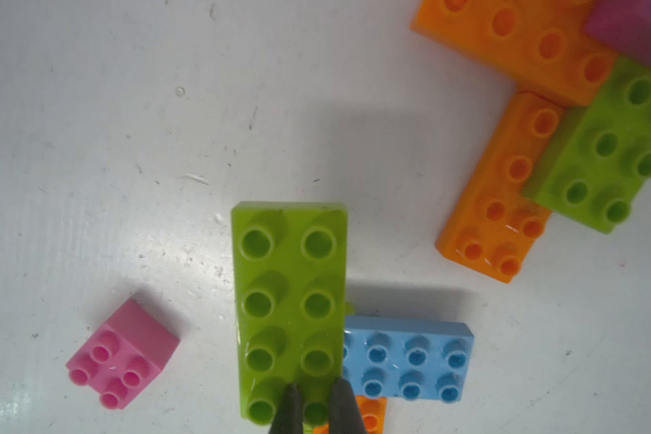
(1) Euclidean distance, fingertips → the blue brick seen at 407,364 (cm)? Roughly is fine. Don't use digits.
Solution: Six centimetres.
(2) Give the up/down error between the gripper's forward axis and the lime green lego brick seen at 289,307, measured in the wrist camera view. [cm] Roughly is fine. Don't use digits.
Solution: Three centimetres up.
